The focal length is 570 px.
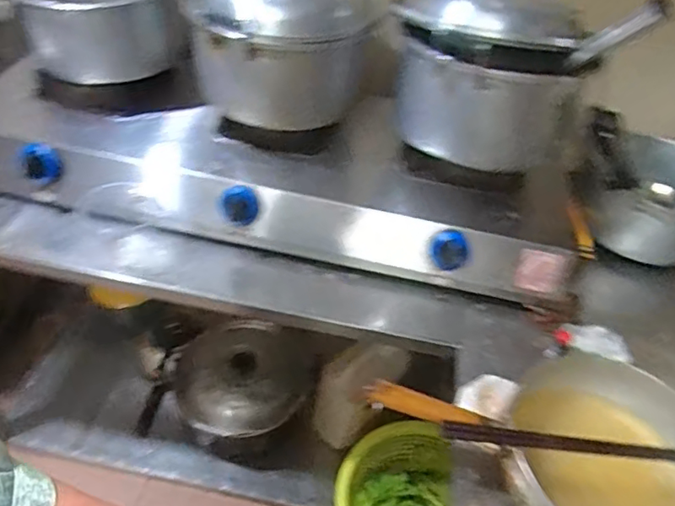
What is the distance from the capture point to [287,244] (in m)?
0.864

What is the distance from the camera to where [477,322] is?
0.836m

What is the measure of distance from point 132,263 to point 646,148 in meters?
0.895

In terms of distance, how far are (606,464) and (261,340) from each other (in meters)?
0.811

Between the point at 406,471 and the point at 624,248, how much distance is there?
0.640 m

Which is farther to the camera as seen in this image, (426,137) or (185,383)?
(185,383)

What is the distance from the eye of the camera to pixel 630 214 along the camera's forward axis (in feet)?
2.993

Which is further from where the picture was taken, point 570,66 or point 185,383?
point 185,383

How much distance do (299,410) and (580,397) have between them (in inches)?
26.45

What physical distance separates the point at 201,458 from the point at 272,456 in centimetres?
16.3

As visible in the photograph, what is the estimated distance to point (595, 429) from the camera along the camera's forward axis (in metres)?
0.705

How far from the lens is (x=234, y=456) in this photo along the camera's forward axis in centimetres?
127.7

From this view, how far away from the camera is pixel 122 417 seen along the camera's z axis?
53.67 inches

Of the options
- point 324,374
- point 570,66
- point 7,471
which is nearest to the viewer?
point 7,471

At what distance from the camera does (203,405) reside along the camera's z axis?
121.6 cm

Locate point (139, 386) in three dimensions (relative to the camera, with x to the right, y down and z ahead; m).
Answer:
(-0.487, 0.329, 1.397)

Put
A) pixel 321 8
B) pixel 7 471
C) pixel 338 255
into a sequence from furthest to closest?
1. pixel 338 255
2. pixel 321 8
3. pixel 7 471

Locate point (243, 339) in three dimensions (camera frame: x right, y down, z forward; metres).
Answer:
(-0.217, 0.200, 1.314)

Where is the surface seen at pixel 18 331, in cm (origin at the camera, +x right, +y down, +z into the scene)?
(-78.1, 19.1, 139.0)

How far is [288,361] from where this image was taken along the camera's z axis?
4.235 feet

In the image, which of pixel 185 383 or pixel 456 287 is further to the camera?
pixel 185 383

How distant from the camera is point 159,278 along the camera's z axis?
0.832 metres

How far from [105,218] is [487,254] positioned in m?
0.575
